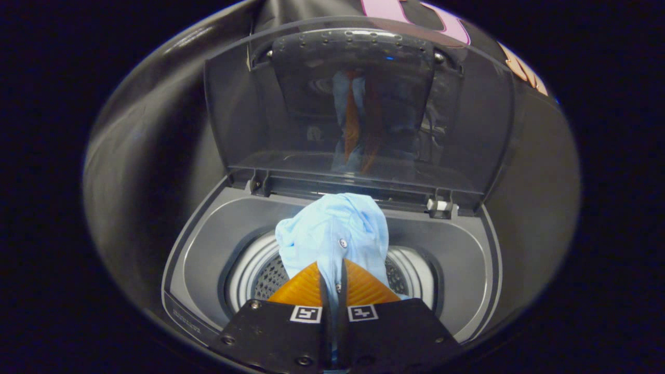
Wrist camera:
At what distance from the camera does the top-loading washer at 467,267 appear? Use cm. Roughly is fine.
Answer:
15cm
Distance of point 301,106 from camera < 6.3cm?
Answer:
nope
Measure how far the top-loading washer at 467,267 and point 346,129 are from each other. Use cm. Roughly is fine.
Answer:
24cm
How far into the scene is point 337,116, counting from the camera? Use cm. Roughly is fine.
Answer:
16cm
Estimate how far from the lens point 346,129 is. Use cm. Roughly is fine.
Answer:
17cm
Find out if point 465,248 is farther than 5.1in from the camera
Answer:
yep
